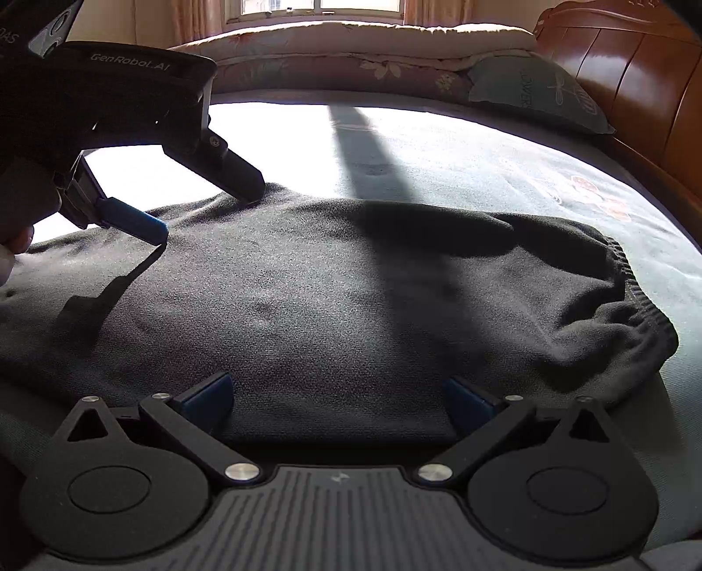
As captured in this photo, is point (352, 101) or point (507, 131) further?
point (352, 101)

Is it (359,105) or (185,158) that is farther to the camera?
(359,105)

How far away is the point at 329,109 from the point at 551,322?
57.6cm

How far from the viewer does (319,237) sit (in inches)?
8.78

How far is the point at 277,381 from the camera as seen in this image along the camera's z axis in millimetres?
148

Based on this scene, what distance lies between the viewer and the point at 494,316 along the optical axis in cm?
17.7

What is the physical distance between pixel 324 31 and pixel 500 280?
0.93 metres

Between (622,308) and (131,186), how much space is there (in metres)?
0.49

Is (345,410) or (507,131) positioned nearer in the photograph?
(345,410)

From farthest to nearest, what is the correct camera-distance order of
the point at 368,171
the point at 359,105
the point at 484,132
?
the point at 359,105 → the point at 484,132 → the point at 368,171

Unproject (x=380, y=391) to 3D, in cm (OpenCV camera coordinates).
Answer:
(1.8, 4.0, 14.5)

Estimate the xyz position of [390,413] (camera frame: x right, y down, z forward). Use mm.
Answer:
(22, 49, 138)

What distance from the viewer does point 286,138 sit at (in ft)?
1.37

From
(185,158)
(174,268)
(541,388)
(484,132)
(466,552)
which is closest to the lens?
(466,552)

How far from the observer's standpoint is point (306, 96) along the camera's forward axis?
68.2 centimetres

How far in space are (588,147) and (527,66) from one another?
0.28 m

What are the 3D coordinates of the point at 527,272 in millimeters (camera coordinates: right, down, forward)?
(132, -22, 205)

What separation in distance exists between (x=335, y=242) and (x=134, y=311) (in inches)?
5.46

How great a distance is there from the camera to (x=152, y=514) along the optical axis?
40 millimetres

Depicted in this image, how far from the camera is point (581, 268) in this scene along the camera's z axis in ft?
0.64

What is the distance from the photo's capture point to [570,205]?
1.043ft

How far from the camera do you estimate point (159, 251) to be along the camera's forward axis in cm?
20.7

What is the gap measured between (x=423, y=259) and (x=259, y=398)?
136 millimetres
